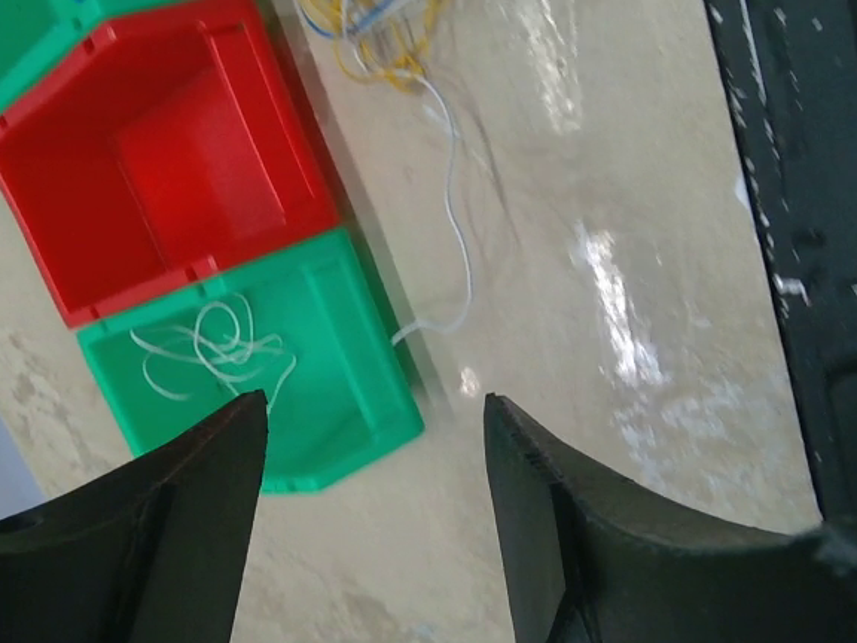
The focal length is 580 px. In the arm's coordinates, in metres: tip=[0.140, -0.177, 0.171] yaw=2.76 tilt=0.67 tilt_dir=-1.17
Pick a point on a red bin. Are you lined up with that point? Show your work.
Red bin: pixel (155, 165)
Spot straight below the gripper: (547, 253)
Error right in the picture ≈ -0.254 m
Error up in the picture ≈ 0.024 m
Picture right, in the arm's axes = (cos(yaw), sin(yaw)) = (cos(2.76), sin(2.76)) = (-0.928, 0.372)
Picture up, in the arm's axes = (-sin(yaw), cos(yaw)) = (-0.372, -0.928)
Move = error right · picture right + error up · picture up = -0.254 · (-0.928, 0.372) + 0.024 · (-0.372, -0.928) = (0.227, -0.117) m
New position = tip + move = (0.140, -0.177) + (0.227, -0.117) = (0.367, -0.294) m
Distance to move = √(0.227² + (-0.117)²) = 0.255 m
Lined up (within 0.02 m)? 0.255 ≥ 0.02, so no
